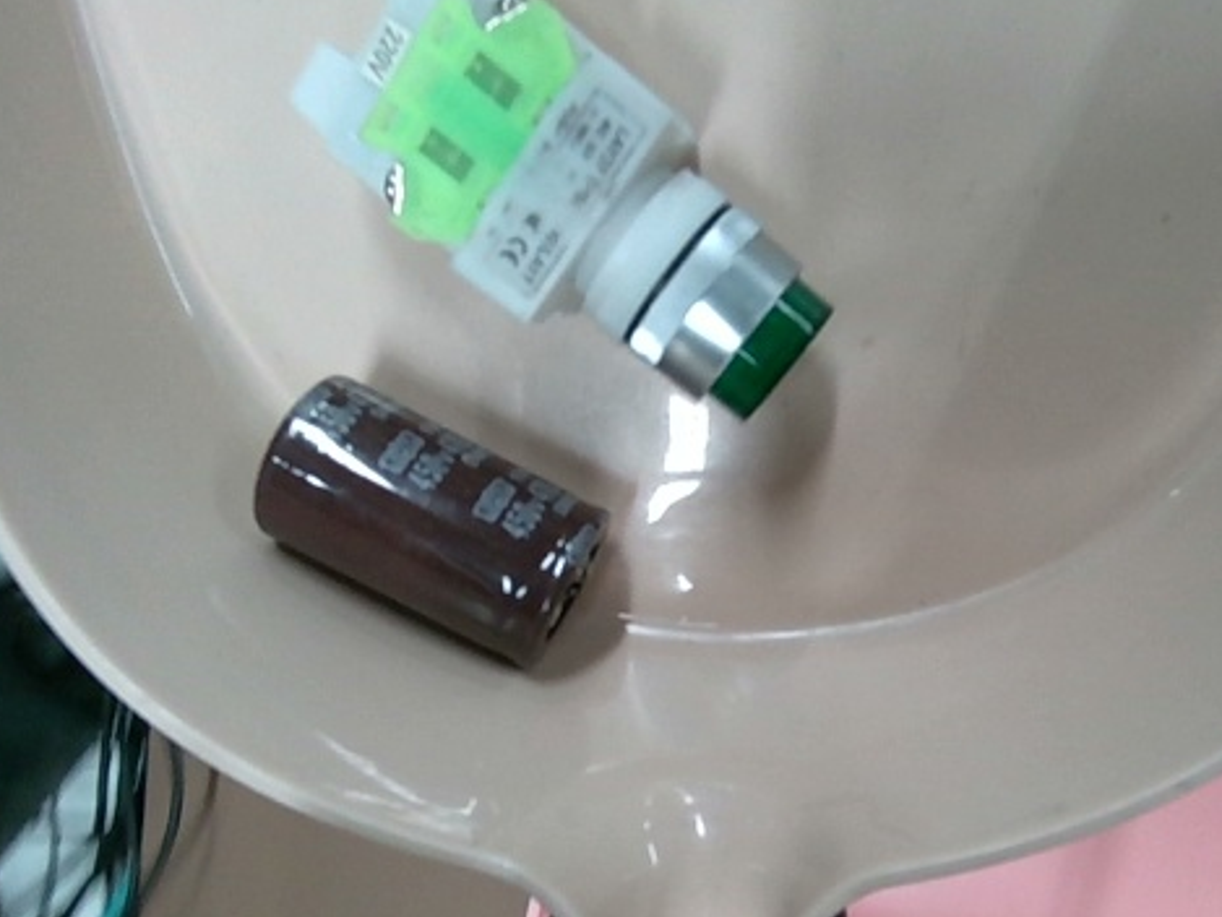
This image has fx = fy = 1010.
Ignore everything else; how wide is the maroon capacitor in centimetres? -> around 3.1 cm
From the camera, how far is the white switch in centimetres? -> around 16.5 cm
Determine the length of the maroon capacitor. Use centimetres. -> around 5.6 cm
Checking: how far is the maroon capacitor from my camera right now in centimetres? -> around 16.9 cm
